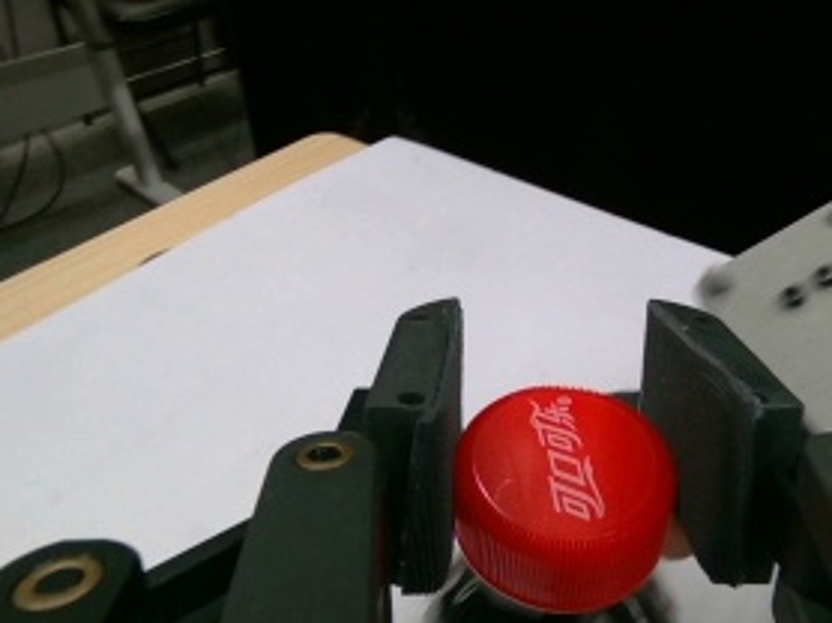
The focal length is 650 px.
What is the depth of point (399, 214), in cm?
53.7
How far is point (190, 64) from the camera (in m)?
2.029
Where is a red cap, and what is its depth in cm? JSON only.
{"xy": [564, 489], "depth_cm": 9.2}
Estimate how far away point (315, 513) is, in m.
0.065
